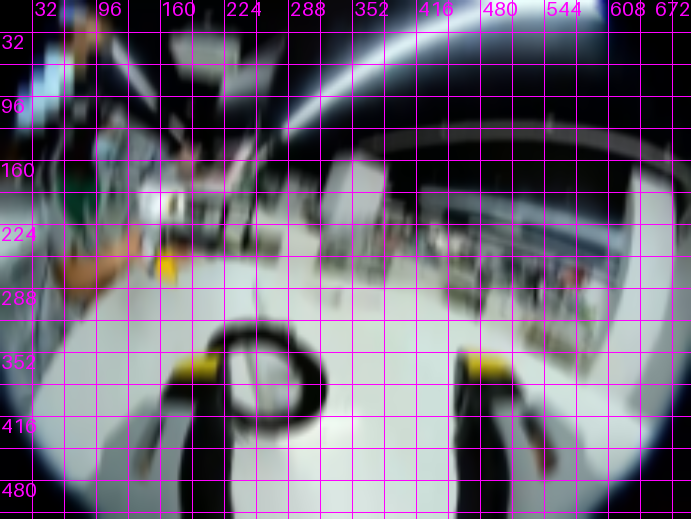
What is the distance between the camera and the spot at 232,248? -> ~14.4 in.
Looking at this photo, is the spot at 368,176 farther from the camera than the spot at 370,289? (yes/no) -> Yes.
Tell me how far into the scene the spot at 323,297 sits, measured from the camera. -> ~23.7 in.
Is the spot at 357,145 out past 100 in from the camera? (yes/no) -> Yes.
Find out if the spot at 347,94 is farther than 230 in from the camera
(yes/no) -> No.
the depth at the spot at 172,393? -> ~2.4 in.
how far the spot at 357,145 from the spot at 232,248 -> ~192.7 in.
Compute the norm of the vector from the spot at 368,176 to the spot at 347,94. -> ~85.9 in.
